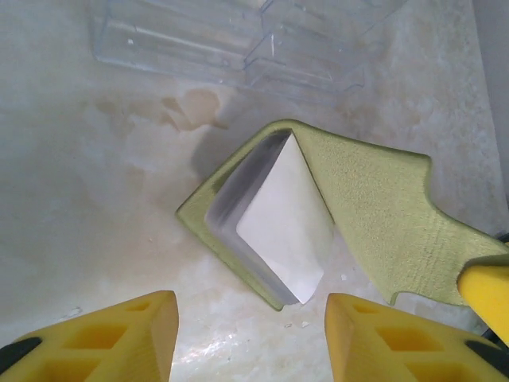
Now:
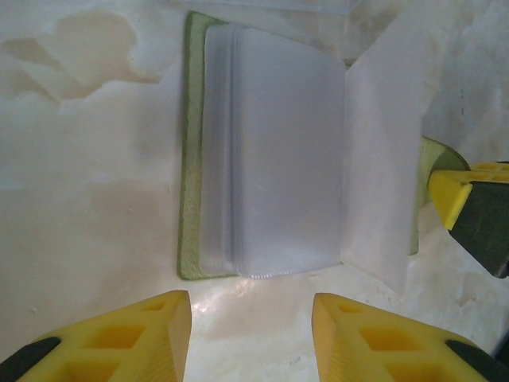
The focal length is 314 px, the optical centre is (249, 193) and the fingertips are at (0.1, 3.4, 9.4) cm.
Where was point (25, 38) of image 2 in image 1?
[171, 98]
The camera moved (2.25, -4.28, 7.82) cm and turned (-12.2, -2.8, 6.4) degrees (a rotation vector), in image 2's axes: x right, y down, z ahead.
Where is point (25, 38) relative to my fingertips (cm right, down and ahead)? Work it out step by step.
Same point in image 1: (171, 98)
Lens distortion: small
Without the rotation = (171, 98) rotated by (12.2, 2.8, -6.4) degrees = (166, 30)
Parallax in x = 166 - 25 = 141 px
Pixels from centre = 166 - 249 = -83 px
Depth = (focal length · move right - pixels from centre · move ahead) / parallax = (314 · 2.25 - (-83) · 7.82) / 141 = (706.5 - (-649.06)) / 141 = 1355.56 / 141 = 9.6 cm
Right of the camera = (x - centre x) · depth / focal length = (25 - 249) · 9.6 / 314 = -6.8 cm
Down from the camera = (y - centre y) · depth / focal length = (38 - 193) · 9.6 / 314 = -4.7 cm
Offset = (right, down, depth) - fingertips = (-6.8, -4.7, 9.6) - (0.1, 3.4, 9.4) = (-6.9, -8.1, 0.2) cm
Would closing now pinch that exact spot? no
